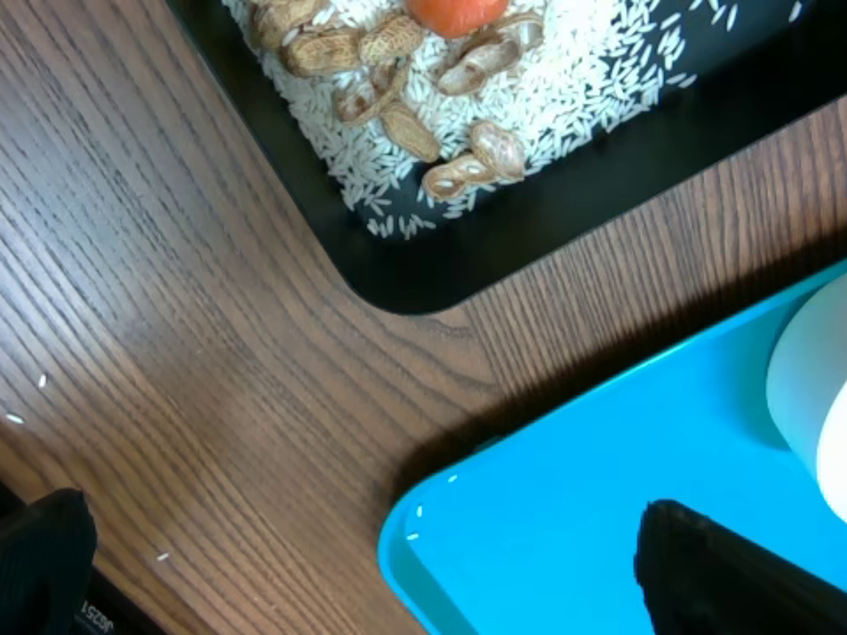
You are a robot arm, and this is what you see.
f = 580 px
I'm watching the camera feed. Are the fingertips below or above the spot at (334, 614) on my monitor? Above.
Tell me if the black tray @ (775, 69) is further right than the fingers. Yes.
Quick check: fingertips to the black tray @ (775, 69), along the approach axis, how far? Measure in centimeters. 11.9cm.
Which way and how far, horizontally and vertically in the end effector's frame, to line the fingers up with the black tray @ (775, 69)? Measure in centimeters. Right: 12.5cm and up: 6.5cm.
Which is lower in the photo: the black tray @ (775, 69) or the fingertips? The fingertips.
